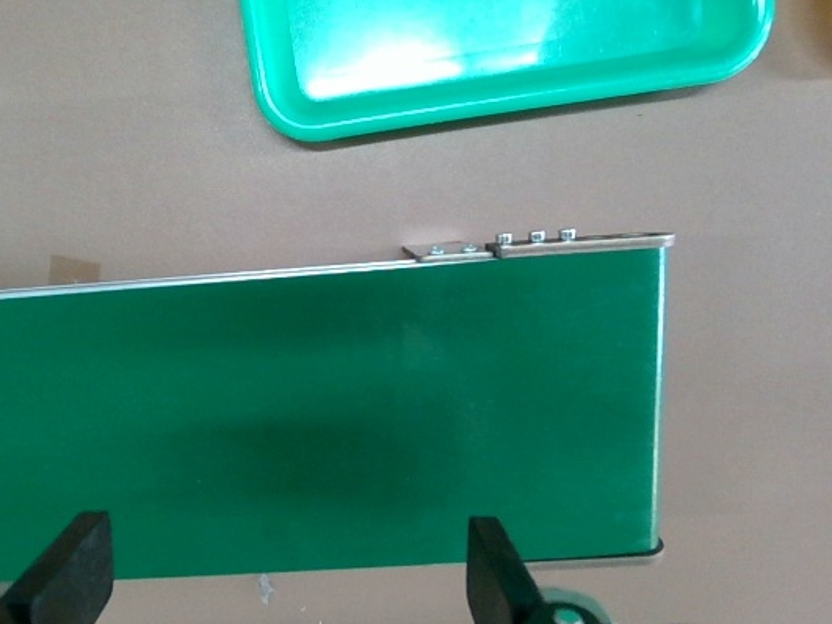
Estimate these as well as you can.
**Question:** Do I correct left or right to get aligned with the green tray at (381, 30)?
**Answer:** Hmm, right.

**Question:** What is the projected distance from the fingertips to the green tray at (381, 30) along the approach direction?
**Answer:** Around 17.6 cm to go.

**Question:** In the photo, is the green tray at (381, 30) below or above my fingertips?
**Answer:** The green tray at (381, 30) appears above the fingertips in the photo.

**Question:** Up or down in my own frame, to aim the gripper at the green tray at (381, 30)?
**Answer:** The gripper should go up.

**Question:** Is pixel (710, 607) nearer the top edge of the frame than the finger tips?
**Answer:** No.

